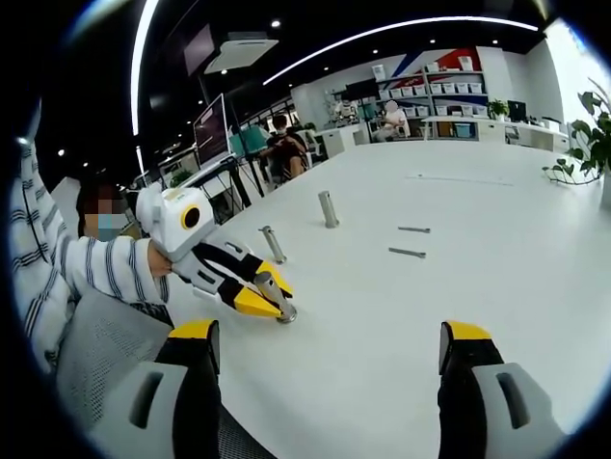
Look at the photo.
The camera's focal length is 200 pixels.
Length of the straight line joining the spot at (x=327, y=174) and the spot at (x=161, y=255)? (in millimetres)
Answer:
Around 610 millimetres
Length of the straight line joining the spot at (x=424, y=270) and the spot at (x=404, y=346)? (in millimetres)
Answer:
Around 102 millimetres
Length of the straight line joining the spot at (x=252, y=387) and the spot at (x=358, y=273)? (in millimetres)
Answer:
Around 181 millimetres
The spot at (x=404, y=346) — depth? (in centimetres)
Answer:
Around 14.2 centimetres
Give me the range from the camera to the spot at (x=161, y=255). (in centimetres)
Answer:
Around 20.0 centimetres
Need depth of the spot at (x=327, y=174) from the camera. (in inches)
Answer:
Around 27.9 inches
